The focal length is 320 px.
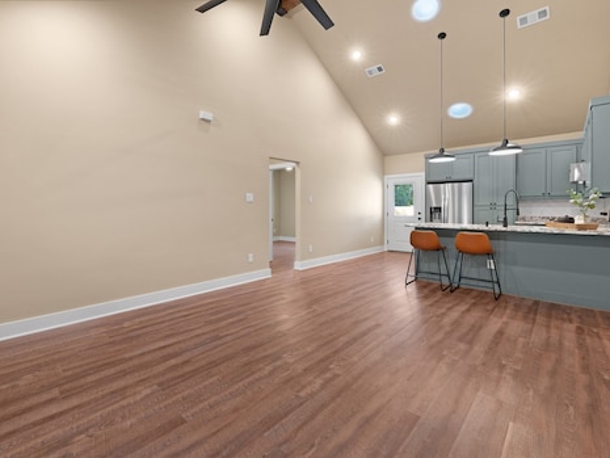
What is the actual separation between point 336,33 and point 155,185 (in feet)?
14.9

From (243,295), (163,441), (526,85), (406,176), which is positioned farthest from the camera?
(406,176)

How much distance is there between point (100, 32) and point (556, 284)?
20.2 ft

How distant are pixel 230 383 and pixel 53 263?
7.72ft

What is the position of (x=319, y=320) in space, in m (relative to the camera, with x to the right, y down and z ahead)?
(0.12, 0.97, 3.51)

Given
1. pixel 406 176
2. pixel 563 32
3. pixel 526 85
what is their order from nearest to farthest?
pixel 563 32, pixel 526 85, pixel 406 176

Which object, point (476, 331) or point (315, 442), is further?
point (476, 331)

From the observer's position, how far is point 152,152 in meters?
3.85

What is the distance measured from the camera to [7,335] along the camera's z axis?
9.17ft

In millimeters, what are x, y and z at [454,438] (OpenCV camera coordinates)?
(750, 1076, 1806)

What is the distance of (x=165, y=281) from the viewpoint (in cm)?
406

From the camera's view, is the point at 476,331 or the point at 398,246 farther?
the point at 398,246

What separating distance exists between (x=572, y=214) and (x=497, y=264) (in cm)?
342

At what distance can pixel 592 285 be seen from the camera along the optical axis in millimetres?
4120

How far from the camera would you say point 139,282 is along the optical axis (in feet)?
12.4

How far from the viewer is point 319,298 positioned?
4359 mm

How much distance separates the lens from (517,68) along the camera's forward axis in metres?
5.97

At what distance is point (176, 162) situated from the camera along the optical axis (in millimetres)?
4103

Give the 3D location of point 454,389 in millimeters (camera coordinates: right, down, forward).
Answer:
(956, 1044, 2287)

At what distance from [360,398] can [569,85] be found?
675 cm

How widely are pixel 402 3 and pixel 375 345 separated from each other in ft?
17.4

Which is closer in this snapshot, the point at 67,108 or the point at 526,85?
the point at 67,108

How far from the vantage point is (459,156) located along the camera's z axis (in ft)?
25.1
